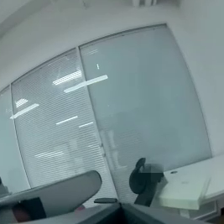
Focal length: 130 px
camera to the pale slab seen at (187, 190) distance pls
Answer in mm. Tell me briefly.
514 mm, roughly.
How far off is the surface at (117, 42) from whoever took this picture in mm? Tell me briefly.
Depth: 1433 mm.
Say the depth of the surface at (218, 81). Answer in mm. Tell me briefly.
Depth: 1138 mm.
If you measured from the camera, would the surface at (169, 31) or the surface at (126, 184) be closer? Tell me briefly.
Closer: the surface at (126, 184)
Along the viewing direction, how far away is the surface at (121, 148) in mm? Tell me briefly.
Estimated at 1218 mm.
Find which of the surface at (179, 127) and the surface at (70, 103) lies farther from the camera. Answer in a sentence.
The more distant is the surface at (70, 103).
